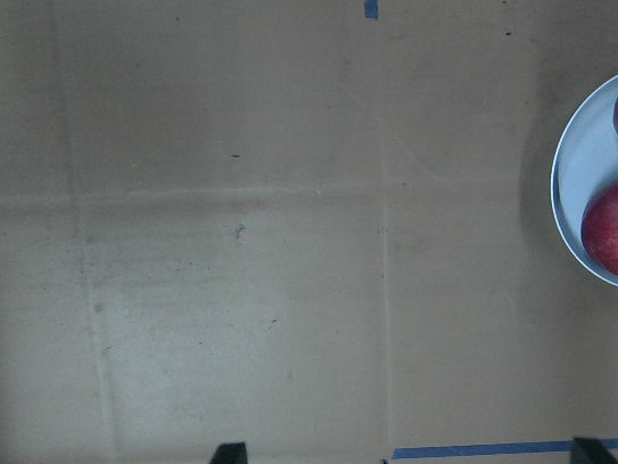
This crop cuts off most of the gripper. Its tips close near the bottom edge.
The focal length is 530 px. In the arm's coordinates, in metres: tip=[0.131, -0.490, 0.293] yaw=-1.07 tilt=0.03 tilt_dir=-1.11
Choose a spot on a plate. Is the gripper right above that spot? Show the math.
Plate: pixel (593, 159)
Where the gripper would land: (374, 295)
Offset right in the picture ≈ 0.182 m
Offset up in the picture ≈ 0.109 m
Picture right, in the arm's axes = (cos(yaw), sin(yaw)) = (cos(-1.07), sin(-1.07)) = (0.480, -0.877)
Picture up, in the arm's axes = (-sin(yaw), cos(yaw)) = (0.877, 0.480)
Move = offset right × picture right + offset up × picture up = 0.182 × (0.480, -0.877) + 0.109 × (0.877, 0.480) = (0.183, -0.107) m
Goal = tip + move = (0.131, -0.490) + (0.183, -0.107) = (0.314, -0.597) m
Distance to move = √(0.183² + (-0.107)²) = 0.212 m
Lined up (within 0.02 m)? 0.212 ≥ 0.02, so no
